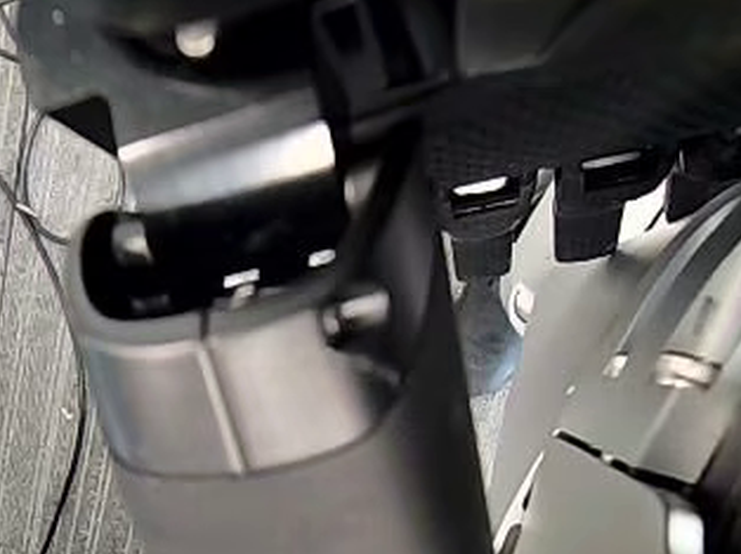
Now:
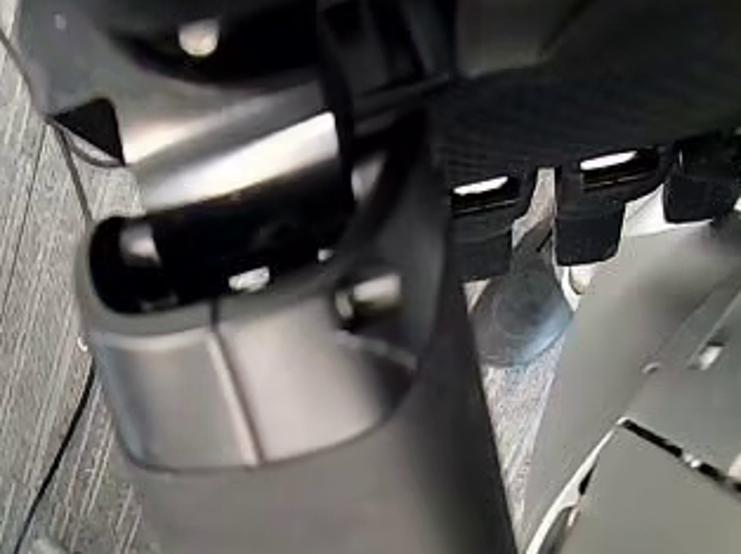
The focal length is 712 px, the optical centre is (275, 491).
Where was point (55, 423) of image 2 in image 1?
[48, 491]
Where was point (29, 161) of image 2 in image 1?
[0, 247]
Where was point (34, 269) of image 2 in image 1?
[15, 347]
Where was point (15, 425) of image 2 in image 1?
[10, 497]
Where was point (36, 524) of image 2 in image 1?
out of view
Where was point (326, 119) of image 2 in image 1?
moved
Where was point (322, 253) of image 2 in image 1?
on the gripper
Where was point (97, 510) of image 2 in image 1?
out of view
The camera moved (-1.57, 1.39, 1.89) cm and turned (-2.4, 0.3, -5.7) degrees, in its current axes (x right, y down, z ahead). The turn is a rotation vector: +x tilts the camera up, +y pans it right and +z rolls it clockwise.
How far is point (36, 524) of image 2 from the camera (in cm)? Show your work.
Match in image 1: out of view, so can't triangulate
Depth by eye ≈ 73.0 cm
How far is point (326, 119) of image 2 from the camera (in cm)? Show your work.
Match in image 1: it moved, so can't triangulate
Depth by eye ≈ 4.8 cm
